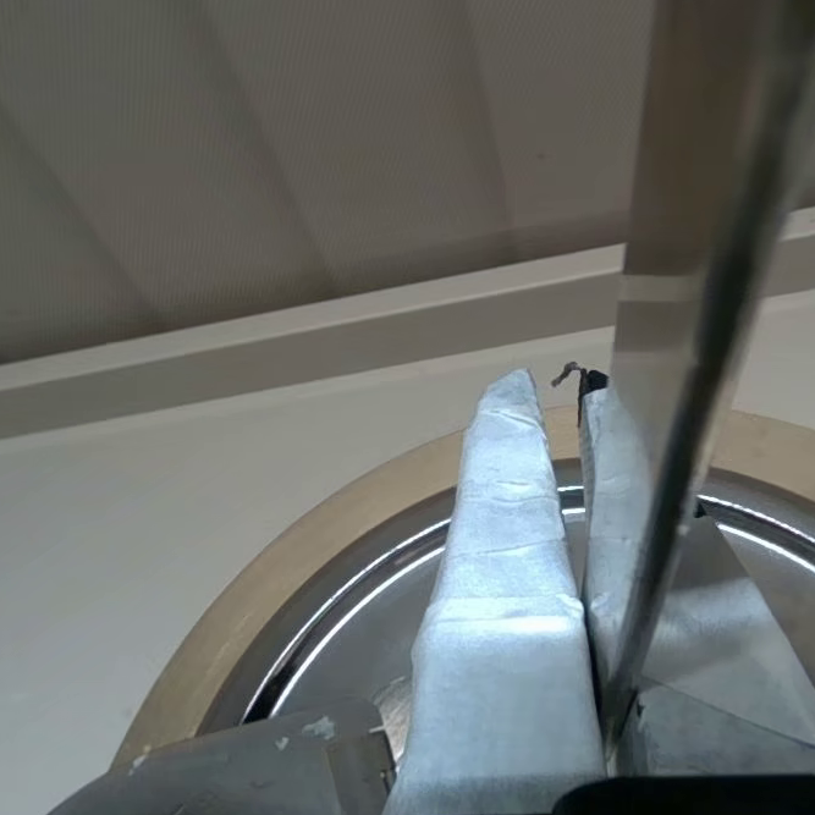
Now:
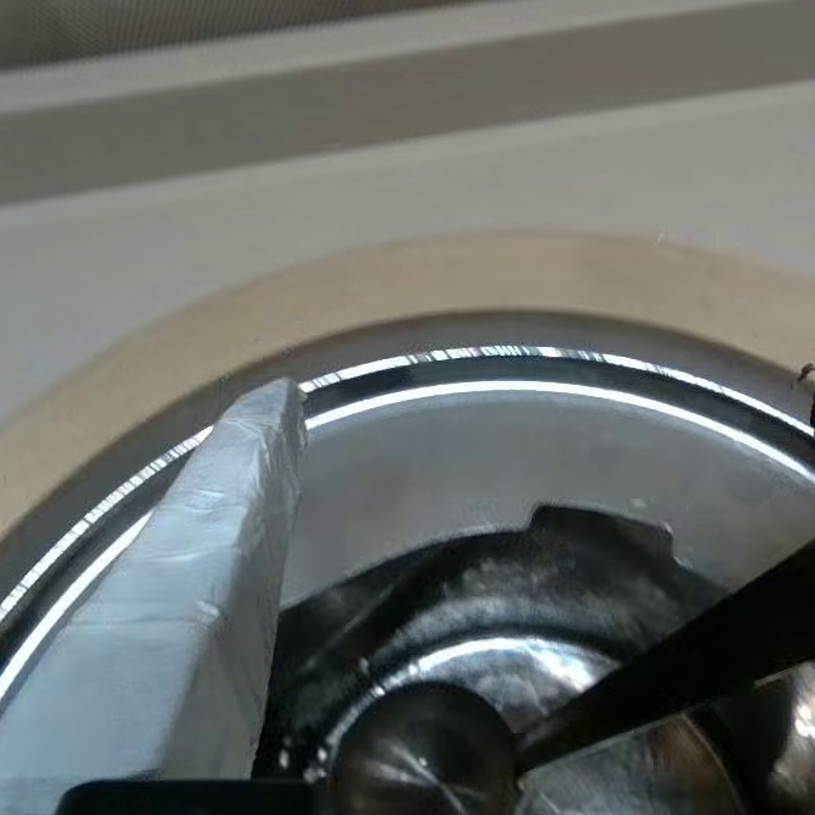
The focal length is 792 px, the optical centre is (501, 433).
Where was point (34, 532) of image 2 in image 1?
[313, 592]
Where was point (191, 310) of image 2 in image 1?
[407, 453]
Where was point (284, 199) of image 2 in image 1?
[466, 377]
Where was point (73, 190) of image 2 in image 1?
[332, 371]
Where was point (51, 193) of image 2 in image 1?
[318, 373]
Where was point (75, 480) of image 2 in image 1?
[337, 561]
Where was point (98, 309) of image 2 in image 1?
[347, 450]
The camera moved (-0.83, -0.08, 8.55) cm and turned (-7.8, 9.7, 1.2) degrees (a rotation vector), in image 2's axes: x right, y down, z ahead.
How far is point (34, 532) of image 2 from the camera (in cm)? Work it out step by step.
Same point in image 1: (313, 592)
Lens distortion: small
With the camera's turn undone = (313, 592) rotated by (7.8, -9.7, -1.2) degrees = (171, 493)
Shift in x = 171 - 34 = 137 px
Pixels from centre = 171 - 501 = -330 px
Depth = (focal length * move right - pixels from centre * move ahead) / shift = (792 * (-0.83) - (-330) * 8.55) / 137 = (-657.36 - (-2821.5)) / 137 = 2164.14 / 137 = 15.8 cm
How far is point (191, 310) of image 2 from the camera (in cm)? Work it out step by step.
Same point in image 1: (407, 453)
Lens distortion: small
With the camera's turn undone = (407, 453) rotated by (7.8, -9.7, -1.2) degrees = (265, 347)
Shift in x = 265 - 191 = 74 px
Pixels from centre = 265 - 501 = -236 px
Depth = (focal length * move right - pixels from centre * move ahead) / shift = (792 * (-0.83) - (-236) * 8.55) / 74 = (-657.36 - (-2017.8)) / 74 = 1360.44 / 74 = 18.4 cm
